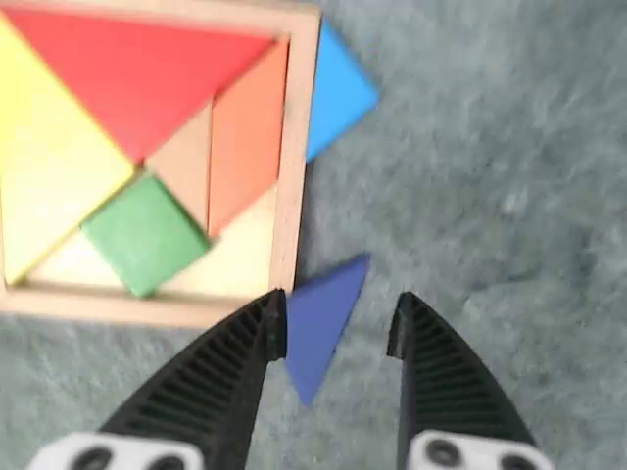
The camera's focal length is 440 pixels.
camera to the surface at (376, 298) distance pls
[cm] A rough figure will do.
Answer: 19 cm
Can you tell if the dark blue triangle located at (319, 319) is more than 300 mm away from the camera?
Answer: no
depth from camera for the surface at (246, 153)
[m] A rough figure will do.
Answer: 0.17 m
